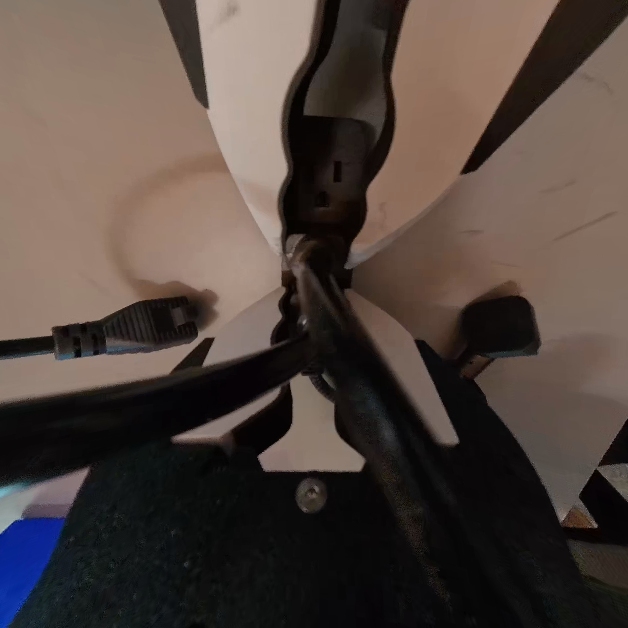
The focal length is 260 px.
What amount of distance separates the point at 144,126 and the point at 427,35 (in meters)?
0.146

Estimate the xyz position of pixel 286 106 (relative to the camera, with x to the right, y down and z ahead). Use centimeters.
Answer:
(-0.7, -5.4, 6.8)

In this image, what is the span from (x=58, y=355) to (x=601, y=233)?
0.300 metres

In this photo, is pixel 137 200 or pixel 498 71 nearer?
pixel 498 71

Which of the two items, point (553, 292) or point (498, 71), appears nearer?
point (498, 71)

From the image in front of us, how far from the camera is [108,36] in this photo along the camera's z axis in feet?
0.407

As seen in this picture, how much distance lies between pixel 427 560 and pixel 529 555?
0.060 ft

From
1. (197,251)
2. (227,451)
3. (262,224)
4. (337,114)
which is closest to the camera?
(227,451)

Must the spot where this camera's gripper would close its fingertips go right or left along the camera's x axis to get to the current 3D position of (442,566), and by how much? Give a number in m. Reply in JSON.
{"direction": "right", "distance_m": 0.020}

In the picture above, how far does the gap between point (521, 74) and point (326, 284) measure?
62mm

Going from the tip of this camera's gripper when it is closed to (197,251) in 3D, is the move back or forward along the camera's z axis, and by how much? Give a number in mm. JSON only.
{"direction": "forward", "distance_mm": 19}

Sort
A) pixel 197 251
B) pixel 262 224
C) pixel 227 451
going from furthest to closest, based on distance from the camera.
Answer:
pixel 197 251 → pixel 262 224 → pixel 227 451

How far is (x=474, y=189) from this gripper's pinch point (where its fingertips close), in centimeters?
10.8

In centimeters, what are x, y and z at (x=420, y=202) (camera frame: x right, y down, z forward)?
(3.3, -3.4, 8.1)

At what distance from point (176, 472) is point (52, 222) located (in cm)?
18.3

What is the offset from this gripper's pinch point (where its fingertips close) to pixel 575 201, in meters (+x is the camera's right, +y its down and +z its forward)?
(0.149, -0.053, 0.006)

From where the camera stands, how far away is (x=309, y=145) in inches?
4.69

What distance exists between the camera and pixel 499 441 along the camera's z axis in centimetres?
6.2

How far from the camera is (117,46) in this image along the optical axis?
0.412ft

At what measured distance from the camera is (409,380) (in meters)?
0.078

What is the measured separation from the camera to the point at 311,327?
0.238 feet

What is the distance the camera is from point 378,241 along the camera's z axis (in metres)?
0.095

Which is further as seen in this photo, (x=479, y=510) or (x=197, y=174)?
(x=197, y=174)

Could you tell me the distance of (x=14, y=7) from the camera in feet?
0.395

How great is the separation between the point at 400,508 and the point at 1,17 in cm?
24.7

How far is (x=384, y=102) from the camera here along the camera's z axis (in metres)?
0.133

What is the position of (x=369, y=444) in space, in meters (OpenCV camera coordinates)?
(0.014, 0.033, 0.066)
